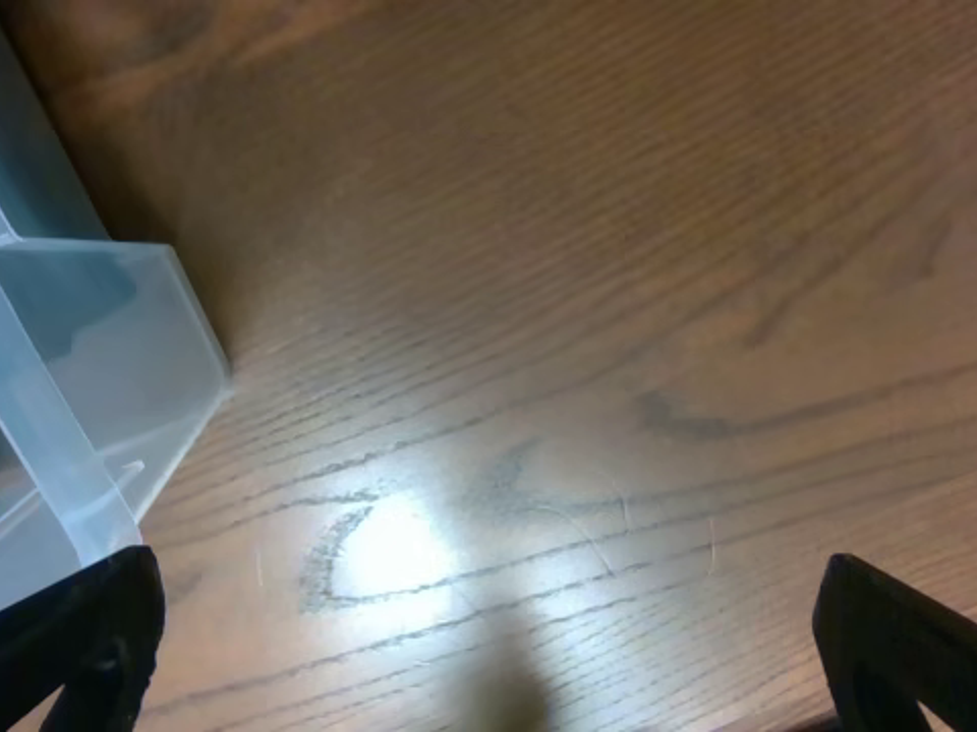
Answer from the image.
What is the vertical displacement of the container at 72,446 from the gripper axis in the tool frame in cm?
Around 0.5 cm up, I think.
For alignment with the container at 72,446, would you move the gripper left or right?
Looks like left.
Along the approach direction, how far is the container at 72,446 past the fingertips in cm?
Close to 3.5 cm.
